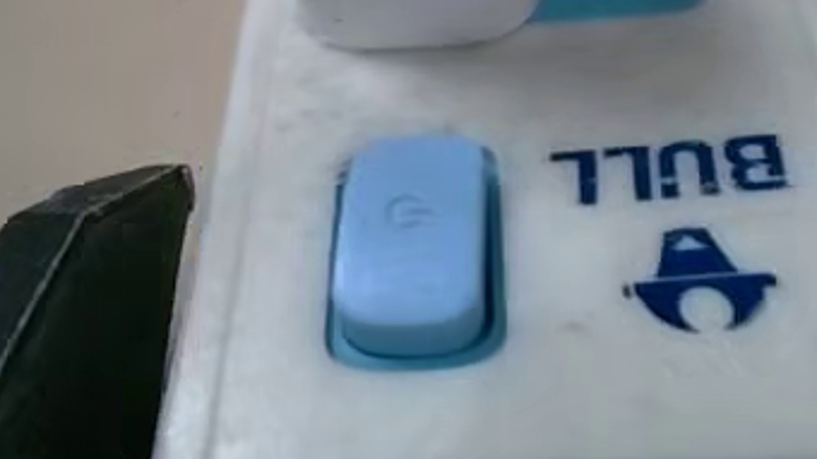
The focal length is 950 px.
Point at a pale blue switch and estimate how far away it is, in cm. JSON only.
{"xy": [412, 239], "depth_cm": 7.1}
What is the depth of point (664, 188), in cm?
7.4
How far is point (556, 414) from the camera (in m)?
0.06
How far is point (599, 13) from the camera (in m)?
0.09
